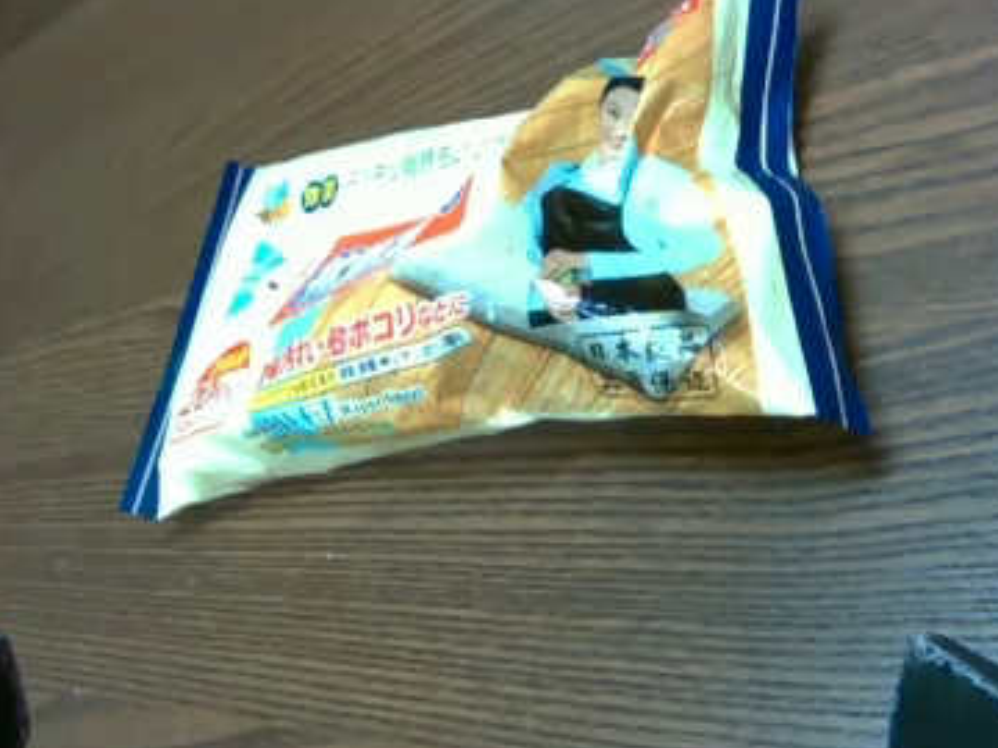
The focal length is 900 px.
Prompt: How far are the fingers' ends from the packet at (489,275)?
(A) 248 millimeters
(B) 116 millimeters
(C) 54 millimeters
(D) 25 millimeters
Response: B

